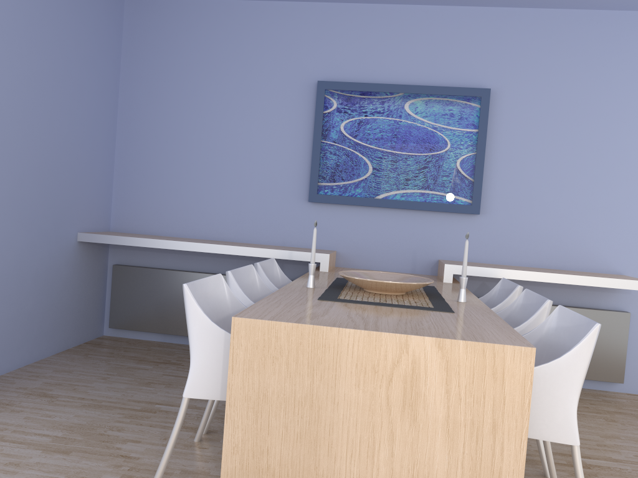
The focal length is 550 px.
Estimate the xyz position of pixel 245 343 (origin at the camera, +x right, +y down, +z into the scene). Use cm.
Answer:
(-25, 36, 189)

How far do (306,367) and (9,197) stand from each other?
2334 mm

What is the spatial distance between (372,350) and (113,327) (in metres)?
3.12

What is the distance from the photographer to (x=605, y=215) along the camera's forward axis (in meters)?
3.93

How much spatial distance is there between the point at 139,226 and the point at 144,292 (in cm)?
53

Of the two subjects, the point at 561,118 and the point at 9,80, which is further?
the point at 561,118

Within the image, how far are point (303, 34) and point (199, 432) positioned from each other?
9.73ft

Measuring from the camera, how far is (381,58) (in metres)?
4.11

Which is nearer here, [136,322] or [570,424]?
[570,424]

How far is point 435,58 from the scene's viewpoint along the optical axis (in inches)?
160

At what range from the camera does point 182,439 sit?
8.46ft

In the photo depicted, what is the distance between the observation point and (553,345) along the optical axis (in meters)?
2.29

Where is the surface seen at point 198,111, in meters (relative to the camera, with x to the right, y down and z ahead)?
(-0.94, -0.99, 4.30)

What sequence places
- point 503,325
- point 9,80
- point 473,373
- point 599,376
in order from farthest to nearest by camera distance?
point 599,376, point 9,80, point 503,325, point 473,373

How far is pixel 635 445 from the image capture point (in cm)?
294

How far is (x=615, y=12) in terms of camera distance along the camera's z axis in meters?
3.89

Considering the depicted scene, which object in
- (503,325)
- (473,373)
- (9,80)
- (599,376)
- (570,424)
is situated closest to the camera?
(473,373)

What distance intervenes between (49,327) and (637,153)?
13.9ft

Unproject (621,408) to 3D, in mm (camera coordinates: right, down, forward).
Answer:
(1956, 1098, 3573)

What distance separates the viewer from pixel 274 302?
2.26 meters

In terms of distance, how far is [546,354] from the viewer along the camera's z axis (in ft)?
7.59

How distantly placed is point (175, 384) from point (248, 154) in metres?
1.82

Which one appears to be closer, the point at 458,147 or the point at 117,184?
the point at 458,147
